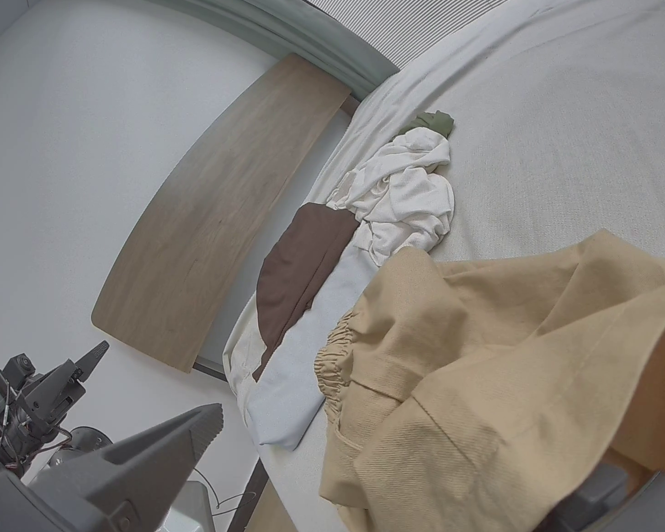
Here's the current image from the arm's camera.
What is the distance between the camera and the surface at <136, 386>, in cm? About 62.7cm
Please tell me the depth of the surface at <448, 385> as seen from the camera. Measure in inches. About 2.9in
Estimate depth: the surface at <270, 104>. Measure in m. About 0.918m
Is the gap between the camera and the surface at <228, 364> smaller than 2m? Yes
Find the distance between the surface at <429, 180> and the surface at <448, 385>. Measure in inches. About 10.2in
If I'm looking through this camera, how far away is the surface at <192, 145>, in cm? About 76.7cm
